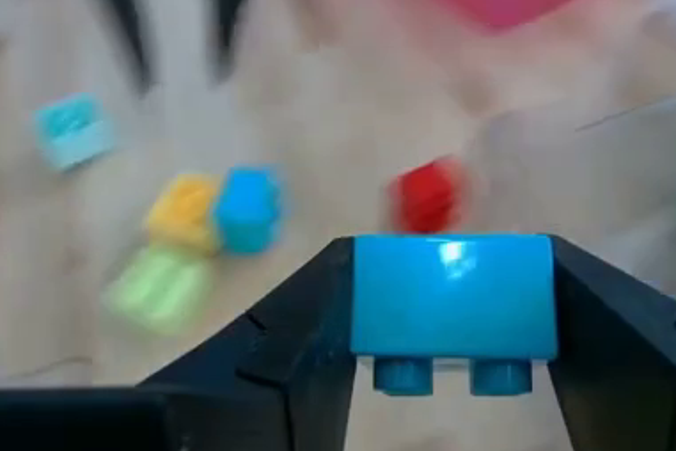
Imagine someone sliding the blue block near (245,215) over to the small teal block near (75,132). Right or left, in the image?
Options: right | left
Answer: left
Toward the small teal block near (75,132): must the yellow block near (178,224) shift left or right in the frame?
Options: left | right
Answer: left
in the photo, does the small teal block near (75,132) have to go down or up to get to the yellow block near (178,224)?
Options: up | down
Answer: down
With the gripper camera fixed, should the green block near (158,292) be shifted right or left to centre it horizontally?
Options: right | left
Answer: right
